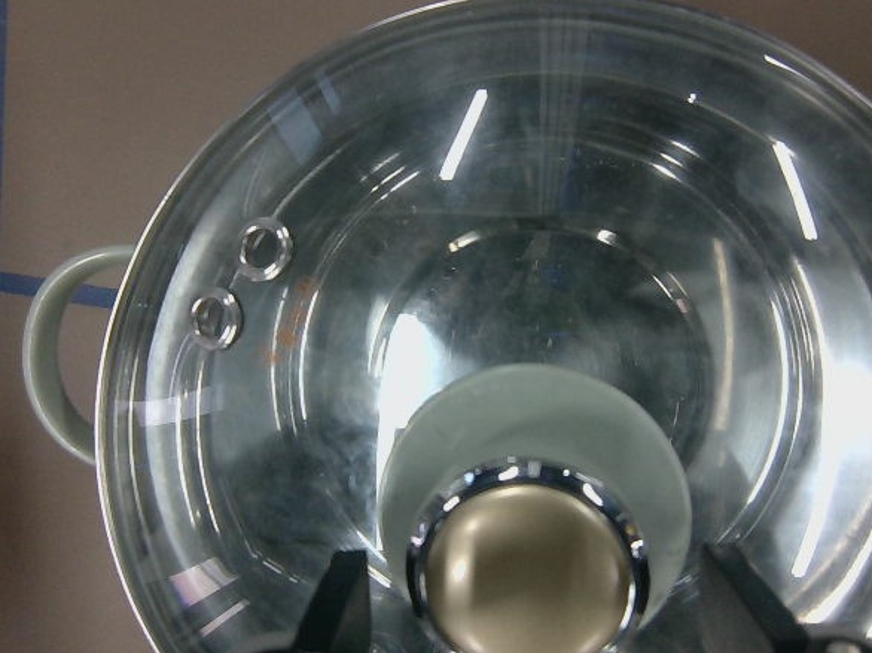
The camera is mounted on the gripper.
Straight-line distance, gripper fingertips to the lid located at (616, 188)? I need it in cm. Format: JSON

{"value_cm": 13.6}

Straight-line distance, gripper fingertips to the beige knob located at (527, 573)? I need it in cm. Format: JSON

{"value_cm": 4.2}

